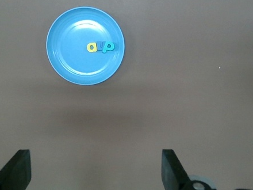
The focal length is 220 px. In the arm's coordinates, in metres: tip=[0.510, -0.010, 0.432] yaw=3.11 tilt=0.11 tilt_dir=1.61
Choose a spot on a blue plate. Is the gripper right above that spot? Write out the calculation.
Blue plate: pixel (69, 56)
Where the gripper would land: (105, 61)
Error right in the image ≈ -0.095 m
Error up in the image ≈ 0.016 m
Image right, in the arm's axes = (cos(yaw), sin(yaw)) = (cos(3.11), sin(3.11)) = (-1.000, 0.032)
Image up, in the arm's axes = (-sin(yaw), cos(yaw)) = (-0.032, -1.000)
Move = error right × image right + error up × image up = -0.095 × (-1.000, 0.032) + 0.016 × (-0.032, -1.000) = (0.094, -0.019) m
New position = tip + move = (0.510, -0.010) + (0.094, -0.019) = (0.604, -0.029) m
Distance to move = √(0.094² + (-0.019)²) = 0.096 m
Lined up (within 0.02 m)? 0.096 ≥ 0.02, so no
